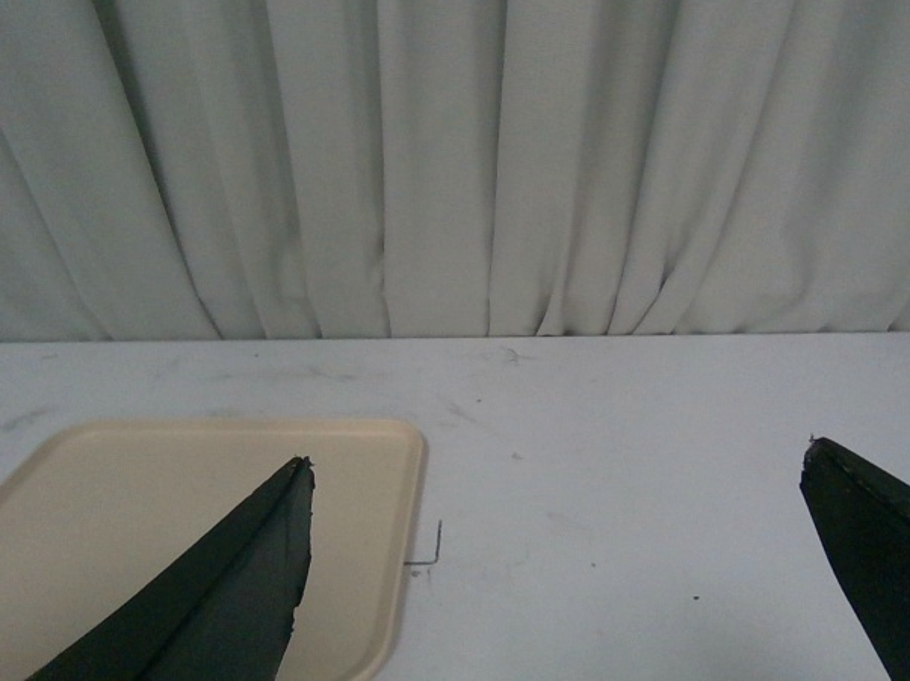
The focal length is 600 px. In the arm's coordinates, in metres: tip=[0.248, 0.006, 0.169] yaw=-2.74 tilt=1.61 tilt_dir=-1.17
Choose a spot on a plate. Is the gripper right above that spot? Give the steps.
Plate: pixel (151, 515)
Where the gripper would land: below the image
Error right in the image ~ -0.252 m
Error up in the image ~ 0.236 m
Image right, in the arm's axes = (cos(yaw), sin(yaw)) = (cos(-2.74), sin(-2.74)) = (-0.920, -0.391)
Image up, in the arm's axes = (-sin(yaw), cos(yaw)) = (0.391, -0.920)
Move = error right * image right + error up * image up = -0.252 * (-0.920, -0.391) + 0.236 * (0.391, -0.920) = (0.324, -0.119) m
New position = tip + move = (0.248, 0.006) + (0.324, -0.119) = (0.572, -0.113) m
Distance to move = sqrt(0.324**2 + (-0.119)**2) = 0.345 m
Lined up (within 0.02 m)? 0.345 >= 0.02, so no
